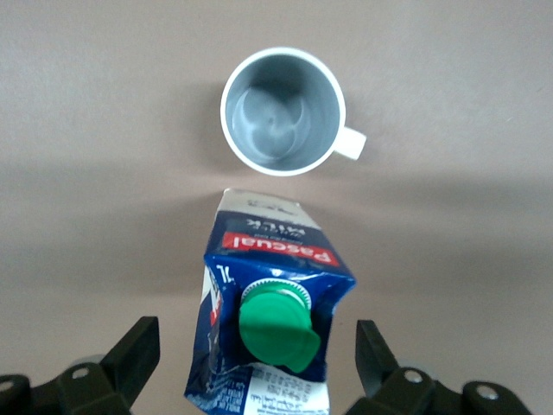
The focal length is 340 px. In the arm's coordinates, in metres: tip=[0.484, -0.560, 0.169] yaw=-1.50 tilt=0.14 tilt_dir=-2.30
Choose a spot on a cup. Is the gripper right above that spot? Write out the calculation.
Cup: pixel (282, 107)
Spot straight below the gripper: (258, 337)
Error right in the image ≈ 0.033 m
Error up in the image ≈ 0.127 m
Image right, in the arm's axes = (cos(yaw), sin(yaw)) = (cos(-1.50), sin(-1.50)) = (0.071, -0.997)
Image up, in the arm's axes = (-sin(yaw), cos(yaw)) = (0.997, 0.071)
Move = error right × image right + error up × image up = 0.033 × (0.071, -0.997) + 0.127 × (0.997, 0.071) = (0.129, -0.024) m
New position = tip + move = (0.484, -0.560) + (0.129, -0.024) = (0.613, -0.584) m
Distance to move = √(0.129² + (-0.024)²) = 0.131 m
Lined up (within 0.02 m)? 0.131 ≥ 0.02, so no
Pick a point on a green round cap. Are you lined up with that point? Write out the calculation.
Green round cap: pixel (277, 333)
Spot straight below the gripper: (258, 337)
Error right in the image ≈ 0.008 m
Error up in the image ≈ 0.014 m
Image right, in the arm's axes = (cos(yaw), sin(yaw)) = (cos(-1.50), sin(-1.50)) = (0.071, -0.997)
Image up, in the arm's axes = (-sin(yaw), cos(yaw)) = (0.997, 0.071)
Move = error right × image right + error up × image up = 0.008 × (0.071, -0.997) + 0.014 × (0.997, 0.071) = (0.015, -0.007) m
New position = tip + move = (0.484, -0.560) + (0.015, -0.007) = (0.499, -0.567) m
Distance to move = √(0.015² + (-0.007)²) = 0.017 m
Lined up (within 0.02 m)? 0.017 < 0.02, so yes
